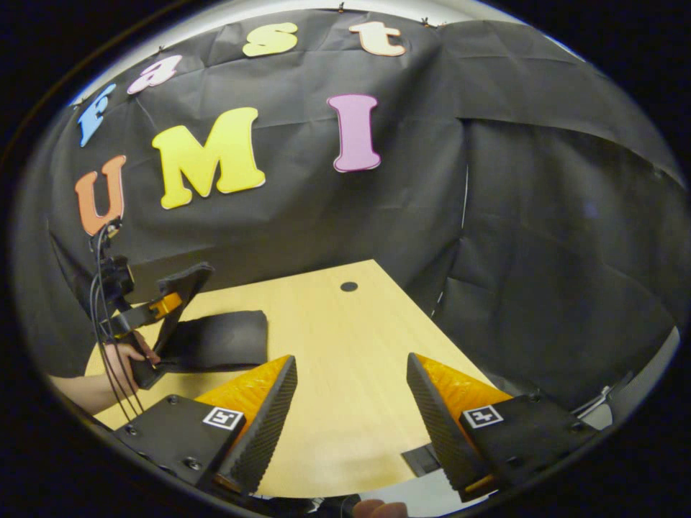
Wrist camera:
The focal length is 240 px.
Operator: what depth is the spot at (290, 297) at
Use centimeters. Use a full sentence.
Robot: From the lens, the spot at (290, 297) is about 67 cm away.
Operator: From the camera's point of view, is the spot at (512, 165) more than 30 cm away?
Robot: yes
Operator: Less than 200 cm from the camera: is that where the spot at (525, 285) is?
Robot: yes
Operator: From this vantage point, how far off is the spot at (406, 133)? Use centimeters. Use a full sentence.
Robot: From the lens, the spot at (406, 133) is about 65 cm away.
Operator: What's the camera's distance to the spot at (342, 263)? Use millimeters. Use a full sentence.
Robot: The spot at (342, 263) lies at roughly 846 mm from the camera.
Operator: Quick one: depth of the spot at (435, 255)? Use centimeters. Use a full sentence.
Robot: The spot at (435, 255) is at a depth of 89 cm.
